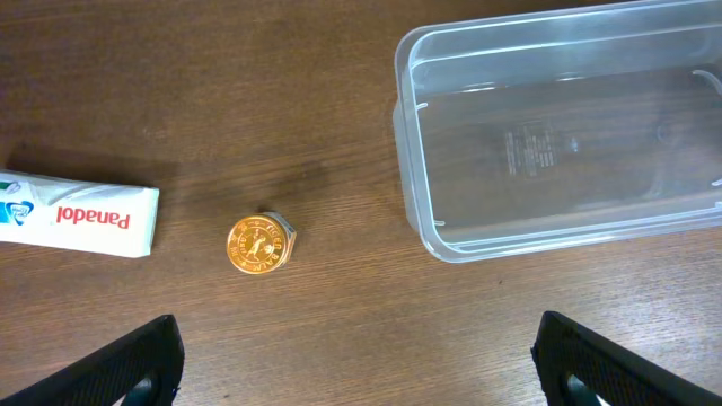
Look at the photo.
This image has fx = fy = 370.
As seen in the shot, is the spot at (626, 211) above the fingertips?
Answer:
yes
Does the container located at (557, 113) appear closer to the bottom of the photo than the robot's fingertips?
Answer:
no
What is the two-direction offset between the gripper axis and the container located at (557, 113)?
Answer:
16.6cm to the right, then 0.6cm up
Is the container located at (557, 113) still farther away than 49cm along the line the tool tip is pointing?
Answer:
no
